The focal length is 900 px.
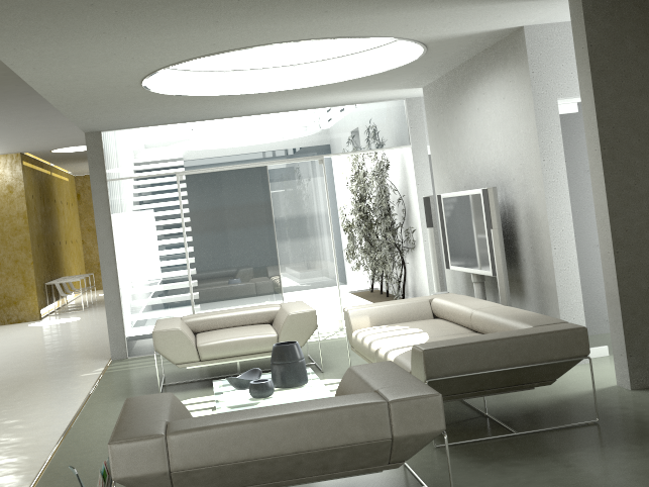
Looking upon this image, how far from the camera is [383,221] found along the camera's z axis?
37.4ft

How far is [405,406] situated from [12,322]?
14.7 m

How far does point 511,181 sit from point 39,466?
4446mm

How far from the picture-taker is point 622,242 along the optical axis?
609 cm

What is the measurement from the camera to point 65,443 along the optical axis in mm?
6491

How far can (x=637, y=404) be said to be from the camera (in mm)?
5729

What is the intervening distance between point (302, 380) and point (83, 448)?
1607mm

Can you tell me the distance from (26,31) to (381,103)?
6295 millimetres

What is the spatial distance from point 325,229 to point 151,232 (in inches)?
81.9

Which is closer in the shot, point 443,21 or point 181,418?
point 181,418

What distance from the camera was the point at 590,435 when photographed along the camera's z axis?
5152 millimetres

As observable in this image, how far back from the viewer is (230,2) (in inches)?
201

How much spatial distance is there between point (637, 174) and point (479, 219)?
2097 millimetres

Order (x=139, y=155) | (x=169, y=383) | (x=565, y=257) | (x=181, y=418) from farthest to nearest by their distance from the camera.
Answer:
(x=139, y=155) > (x=169, y=383) > (x=565, y=257) > (x=181, y=418)

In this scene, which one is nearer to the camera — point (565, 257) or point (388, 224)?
point (565, 257)

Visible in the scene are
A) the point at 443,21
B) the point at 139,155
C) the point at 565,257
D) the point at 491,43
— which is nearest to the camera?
the point at 443,21

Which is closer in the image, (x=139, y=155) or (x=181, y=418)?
(x=181, y=418)

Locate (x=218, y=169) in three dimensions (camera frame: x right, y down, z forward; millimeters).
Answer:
(-1265, -886, 10615)

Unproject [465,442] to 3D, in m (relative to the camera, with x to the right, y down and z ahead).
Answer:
(0.82, 1.15, 5.29)

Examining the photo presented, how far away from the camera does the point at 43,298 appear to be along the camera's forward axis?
1803cm

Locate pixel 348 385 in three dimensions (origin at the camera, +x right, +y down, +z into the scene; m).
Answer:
(0.13, 0.74, 4.76)

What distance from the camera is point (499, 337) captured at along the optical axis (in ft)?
17.5

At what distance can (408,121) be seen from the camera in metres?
11.0
